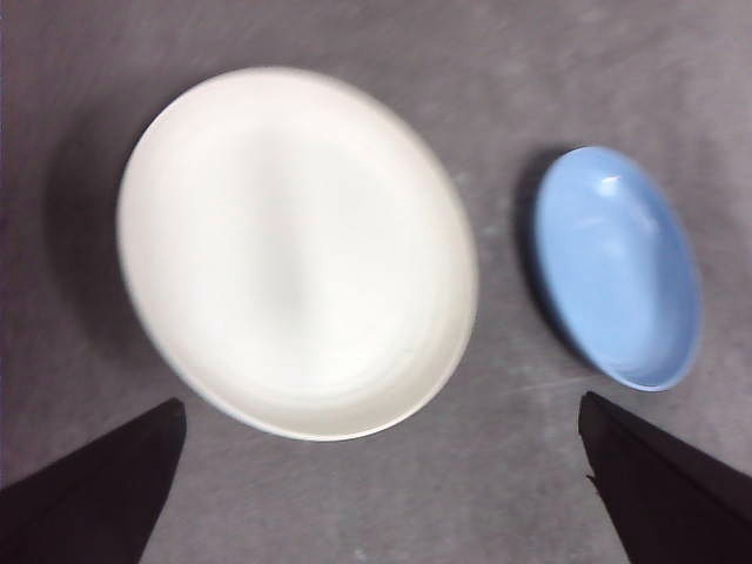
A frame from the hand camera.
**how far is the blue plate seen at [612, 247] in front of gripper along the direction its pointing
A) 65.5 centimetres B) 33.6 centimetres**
B) 33.6 centimetres

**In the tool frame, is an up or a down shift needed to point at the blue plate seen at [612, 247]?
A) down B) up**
A) down

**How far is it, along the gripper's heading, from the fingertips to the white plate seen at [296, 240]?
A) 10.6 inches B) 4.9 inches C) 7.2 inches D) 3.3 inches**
C) 7.2 inches

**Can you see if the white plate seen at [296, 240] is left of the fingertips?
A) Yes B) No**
A) Yes

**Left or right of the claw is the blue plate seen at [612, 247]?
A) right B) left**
A) right

